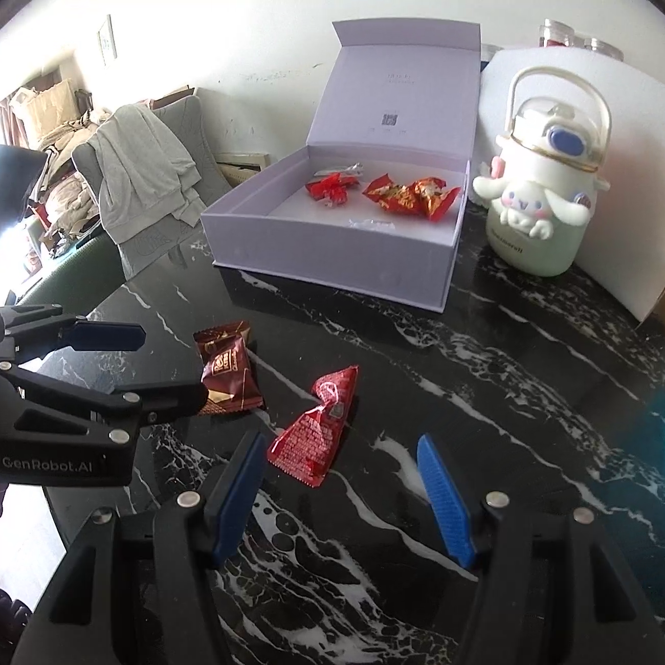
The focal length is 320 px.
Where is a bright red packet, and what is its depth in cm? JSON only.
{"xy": [305, 451], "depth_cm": 16.6}
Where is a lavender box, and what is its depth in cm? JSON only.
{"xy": [401, 95], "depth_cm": 31.5}
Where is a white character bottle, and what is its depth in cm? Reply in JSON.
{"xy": [540, 190], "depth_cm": 17.7}
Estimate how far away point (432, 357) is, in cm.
20.7
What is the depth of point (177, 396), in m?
0.132
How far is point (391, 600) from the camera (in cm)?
11.9
